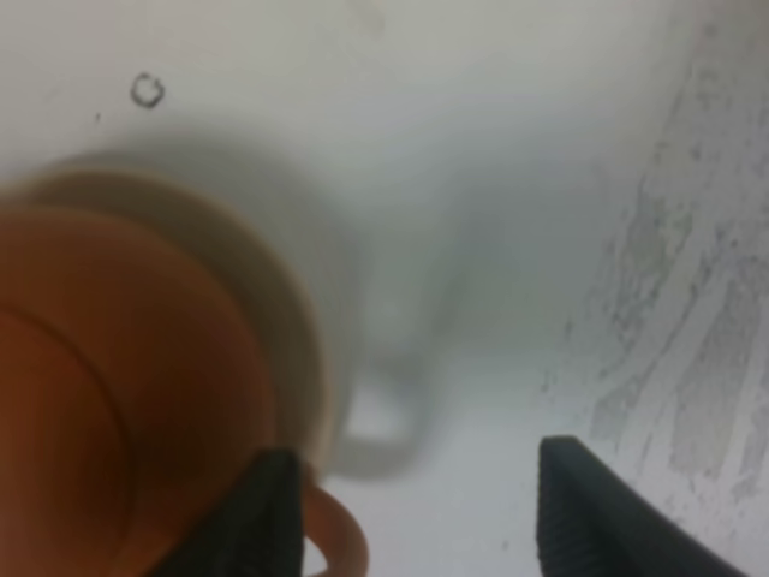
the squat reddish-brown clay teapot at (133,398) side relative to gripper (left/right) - Left.
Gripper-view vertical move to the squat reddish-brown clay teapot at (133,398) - Up.
